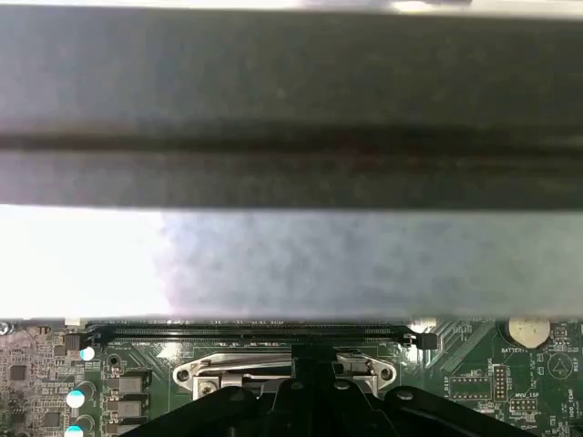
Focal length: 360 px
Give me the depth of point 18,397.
16.5 cm
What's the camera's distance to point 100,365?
16.7 cm
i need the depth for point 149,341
16.8 cm
